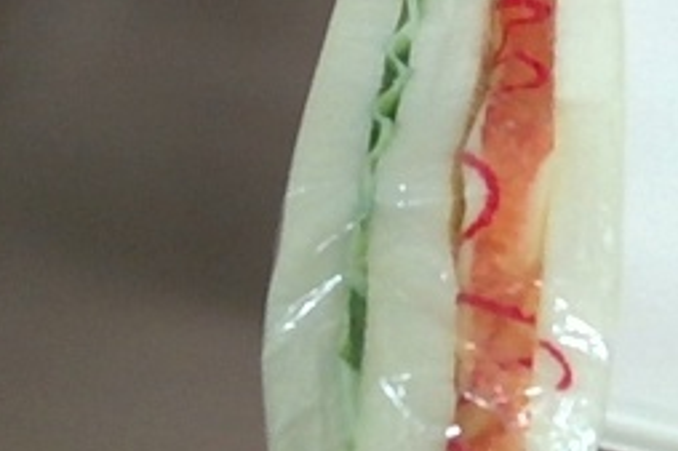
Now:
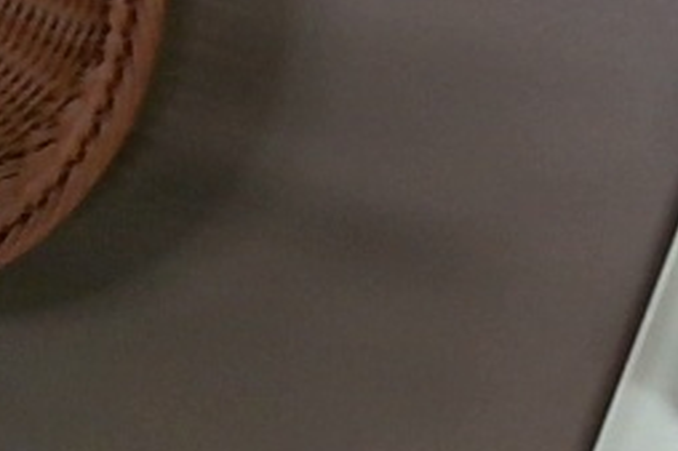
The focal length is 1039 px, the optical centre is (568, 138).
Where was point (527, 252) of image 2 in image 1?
hidden
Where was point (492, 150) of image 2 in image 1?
out of view
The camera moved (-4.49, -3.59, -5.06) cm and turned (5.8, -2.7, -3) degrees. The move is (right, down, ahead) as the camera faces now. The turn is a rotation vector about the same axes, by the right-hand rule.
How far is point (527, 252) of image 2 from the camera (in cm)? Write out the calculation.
In image 1: hidden, so can't triangulate
Estimated depth ≈ 45.1 cm
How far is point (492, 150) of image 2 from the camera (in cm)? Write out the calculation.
In image 1: out of view, so can't triangulate
Estimated depth ≈ 44.4 cm
